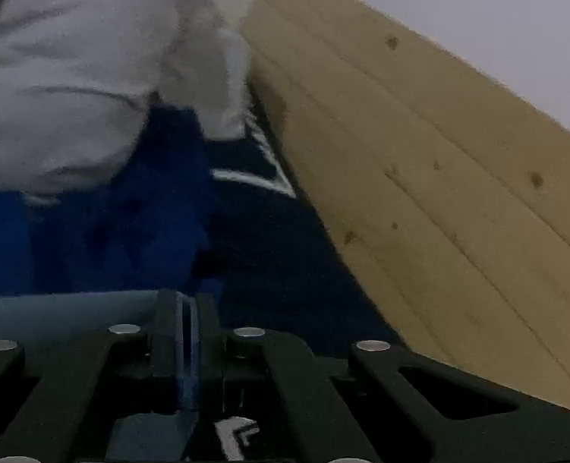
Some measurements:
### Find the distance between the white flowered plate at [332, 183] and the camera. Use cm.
Not in frame.

